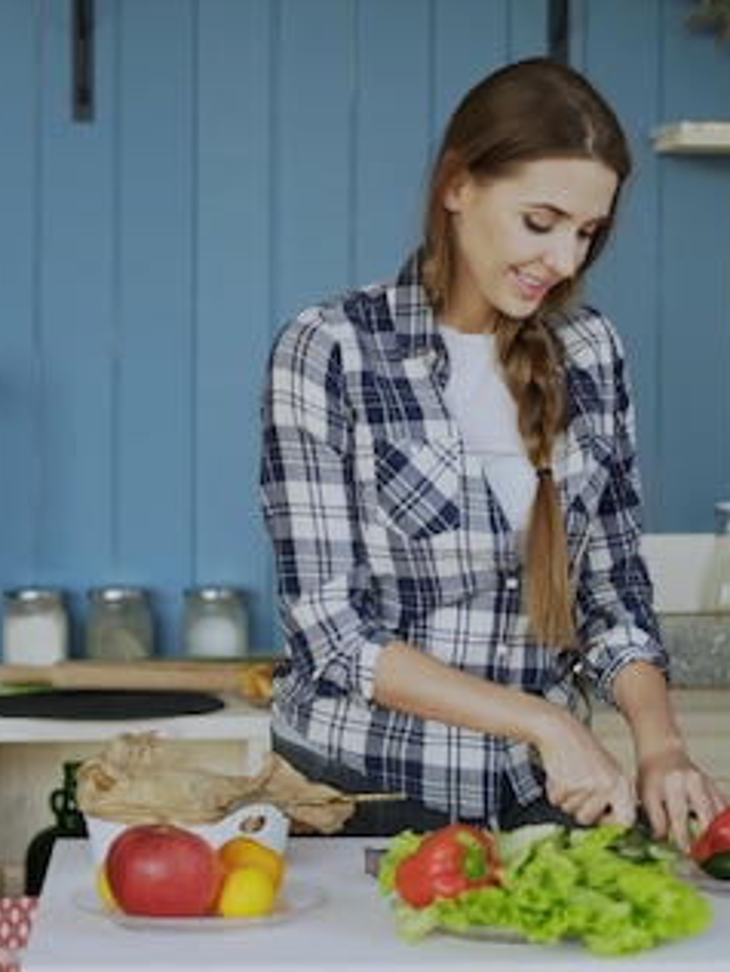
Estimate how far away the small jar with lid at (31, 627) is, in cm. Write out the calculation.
Endpoints: (35, 587), (35, 667)
True size ~ 12.6 cm
Size in the image = 667 - 587 = 80 px
Focal length ~ 2630 px
Distance = focal length * true size / size in the image = 2630 * 12.6 / 80 = 414.2 cm
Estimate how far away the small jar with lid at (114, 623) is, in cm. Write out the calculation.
Endpoints: (119, 585), (119, 661)
True size ~ 12.1 cm
Size in the image = 661 - 585 = 76 px
Distance = focal length * true size / size in the image = 2630 * 12.1 / 76 = 418.7 cm
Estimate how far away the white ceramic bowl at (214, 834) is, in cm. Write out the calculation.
Endpoints: (88, 838), (289, 828)
True size ~ 18.3 cm
Size in the image = sqrt((289 - 88)**2 + (838 - 828)**2) = 201 px
Distance = focal length * true size / size in the image = 2630 * 18.3 / 201 = 239.4 cm
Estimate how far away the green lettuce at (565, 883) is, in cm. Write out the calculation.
Endpoints: (381, 891), (700, 891)
True size ~ 26.1 cm
Size in the image = 700 - 381 = 319 px
Distance = focal length * true size / size in the image = 2630 * 26.1 / 319 = 215.2 cm
